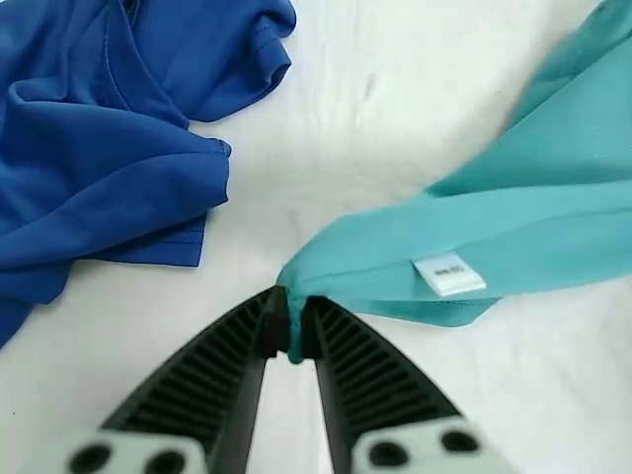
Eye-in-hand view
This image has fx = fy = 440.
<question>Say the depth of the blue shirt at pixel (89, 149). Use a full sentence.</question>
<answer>The distance from the camera to the blue shirt at pixel (89, 149) is 7.7 inches.</answer>
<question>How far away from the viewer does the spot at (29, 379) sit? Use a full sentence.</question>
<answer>From where the picture was taken, the spot at (29, 379) is about 9.3 inches away.</answer>
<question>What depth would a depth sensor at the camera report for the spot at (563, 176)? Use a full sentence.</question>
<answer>Relative to the camera, the spot at (563, 176) sits at a depth of 6.8 inches.</answer>
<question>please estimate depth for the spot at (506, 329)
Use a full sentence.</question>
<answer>The spot at (506, 329) lies at roughly 7.8 inches from the camera.</answer>
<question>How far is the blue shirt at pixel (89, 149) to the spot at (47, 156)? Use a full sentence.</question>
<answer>The distance of the blue shirt at pixel (89, 149) from the spot at (47, 156) is about 0.9 inches.</answer>
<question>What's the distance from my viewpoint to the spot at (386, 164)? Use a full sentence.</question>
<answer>The spot at (386, 164) is at a depth of 8.2 inches.</answer>
